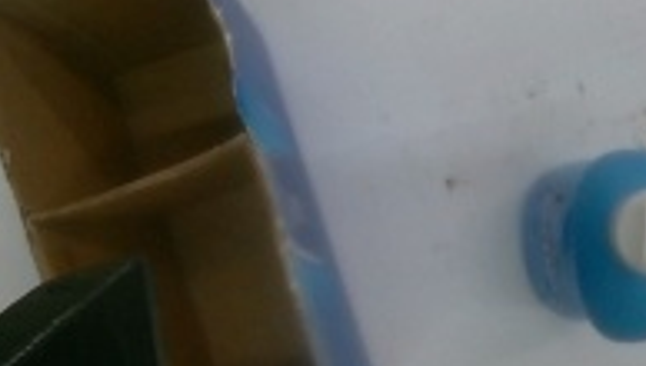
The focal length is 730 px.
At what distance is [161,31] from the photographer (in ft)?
1.44

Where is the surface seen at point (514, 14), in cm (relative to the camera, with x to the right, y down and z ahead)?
(12.2, -10.6, 45.8)

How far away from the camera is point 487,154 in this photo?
0.45 metres

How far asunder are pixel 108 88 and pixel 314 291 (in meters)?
0.21

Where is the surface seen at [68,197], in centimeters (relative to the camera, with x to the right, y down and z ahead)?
(-11.6, 0.8, 35.8)

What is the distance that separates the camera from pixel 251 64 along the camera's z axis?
1.222ft

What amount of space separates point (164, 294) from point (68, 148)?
10.2 cm

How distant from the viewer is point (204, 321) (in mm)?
464

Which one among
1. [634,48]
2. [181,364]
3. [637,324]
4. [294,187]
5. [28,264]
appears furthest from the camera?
[28,264]

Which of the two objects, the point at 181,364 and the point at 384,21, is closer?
the point at 181,364

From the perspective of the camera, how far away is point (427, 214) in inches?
17.97

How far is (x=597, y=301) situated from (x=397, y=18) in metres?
0.24

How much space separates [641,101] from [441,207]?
145mm

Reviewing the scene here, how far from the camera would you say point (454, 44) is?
18.18 inches

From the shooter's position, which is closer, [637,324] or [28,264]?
[637,324]

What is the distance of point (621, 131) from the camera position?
444mm

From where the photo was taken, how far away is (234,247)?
18.30 inches

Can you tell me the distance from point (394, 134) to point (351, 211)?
0.183ft

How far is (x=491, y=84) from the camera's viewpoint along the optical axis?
45.7 cm

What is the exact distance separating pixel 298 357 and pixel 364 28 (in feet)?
0.69

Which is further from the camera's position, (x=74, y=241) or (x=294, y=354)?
(x=294, y=354)

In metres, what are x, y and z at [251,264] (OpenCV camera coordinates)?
(-0.043, 0.052, 0.463)

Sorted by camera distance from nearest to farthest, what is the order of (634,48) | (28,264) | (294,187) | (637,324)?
(637,324) → (294,187) → (634,48) → (28,264)
